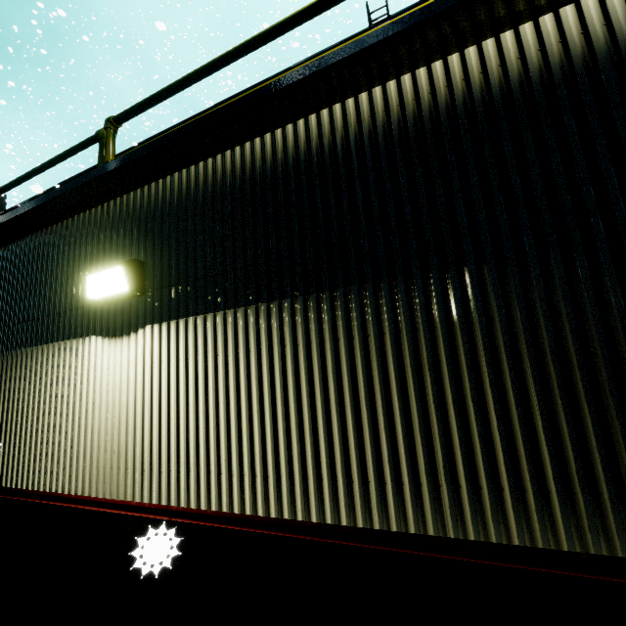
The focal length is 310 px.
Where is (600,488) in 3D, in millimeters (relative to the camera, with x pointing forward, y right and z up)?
(1221, 1120, -685)

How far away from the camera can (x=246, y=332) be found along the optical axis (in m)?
1.98

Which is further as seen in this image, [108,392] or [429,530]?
[108,392]

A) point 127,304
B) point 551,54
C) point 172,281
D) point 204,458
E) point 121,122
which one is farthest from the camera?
point 121,122

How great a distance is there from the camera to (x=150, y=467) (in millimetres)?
2148

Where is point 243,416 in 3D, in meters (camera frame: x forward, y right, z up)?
(1.91, -0.43, -0.63)

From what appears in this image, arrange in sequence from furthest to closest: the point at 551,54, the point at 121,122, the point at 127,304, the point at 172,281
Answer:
the point at 121,122
the point at 127,304
the point at 172,281
the point at 551,54

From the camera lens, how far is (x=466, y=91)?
163cm

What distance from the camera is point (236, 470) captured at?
1876 millimetres

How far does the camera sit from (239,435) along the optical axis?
190 cm

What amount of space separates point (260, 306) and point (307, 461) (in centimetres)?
94

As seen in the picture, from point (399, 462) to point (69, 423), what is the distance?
2.62m

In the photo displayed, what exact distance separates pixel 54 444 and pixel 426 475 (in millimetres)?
2926

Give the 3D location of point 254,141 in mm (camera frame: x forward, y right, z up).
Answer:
(2168, -403, 1189)

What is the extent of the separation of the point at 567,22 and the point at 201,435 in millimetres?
2944

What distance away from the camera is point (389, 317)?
1635mm

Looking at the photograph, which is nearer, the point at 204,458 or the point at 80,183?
the point at 204,458

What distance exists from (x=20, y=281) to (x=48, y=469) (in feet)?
6.18

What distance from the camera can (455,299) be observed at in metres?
1.52

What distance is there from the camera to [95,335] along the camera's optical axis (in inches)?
101

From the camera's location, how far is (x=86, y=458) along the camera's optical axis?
242 centimetres

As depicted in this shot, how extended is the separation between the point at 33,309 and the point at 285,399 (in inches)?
111

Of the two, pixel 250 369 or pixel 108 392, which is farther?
pixel 108 392
